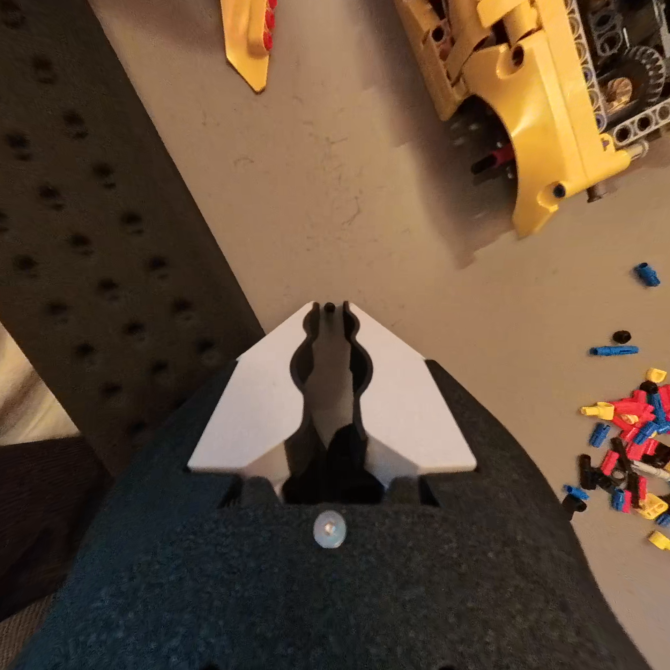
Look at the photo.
### I'd like the distance from the camera to the black pin at <328, 307>.
15.5 centimetres

### How far does the camera sit from the grey table at <326, 181>?
14.4 centimetres

### How far is the loose yellow panel at <250, 43> located from point <47, 91>?
8.6 centimetres

### Let me know whether point <493, 126> is farther from the camera than 20 centimetres.
No

### Quick sanity check: the loose yellow panel at <250, 43> more than 20 centimetres out from the camera?
No

### What is the depth value of point <150, 202>?
12.7 centimetres

